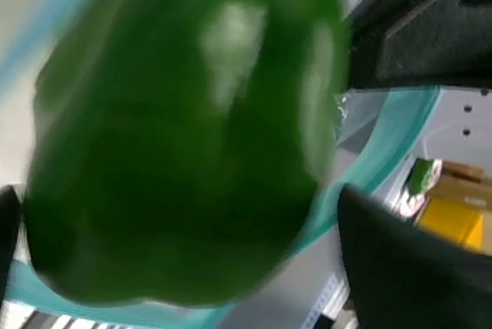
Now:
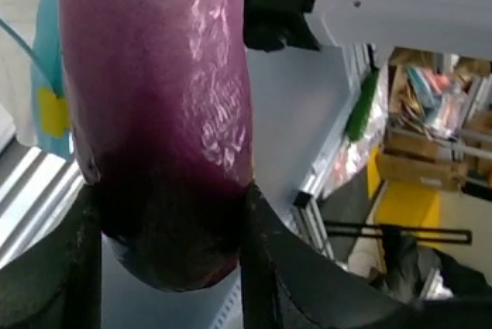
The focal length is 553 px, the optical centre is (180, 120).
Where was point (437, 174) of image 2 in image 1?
[483, 194]
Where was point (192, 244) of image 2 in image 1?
moved
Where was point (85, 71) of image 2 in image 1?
moved
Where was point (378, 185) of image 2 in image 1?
hidden
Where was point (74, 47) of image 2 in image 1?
moved
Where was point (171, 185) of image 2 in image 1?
moved
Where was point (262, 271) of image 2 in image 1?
on the gripper
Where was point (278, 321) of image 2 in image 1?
on the gripper
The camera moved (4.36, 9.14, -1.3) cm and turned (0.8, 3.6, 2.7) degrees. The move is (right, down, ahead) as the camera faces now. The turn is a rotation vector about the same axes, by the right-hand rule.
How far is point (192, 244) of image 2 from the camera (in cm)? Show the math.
In image 1: it moved, so can't triangulate
Depth ≈ 13.6 cm
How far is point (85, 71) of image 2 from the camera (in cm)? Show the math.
In image 1: it moved, so can't triangulate
Depth ≈ 12.1 cm
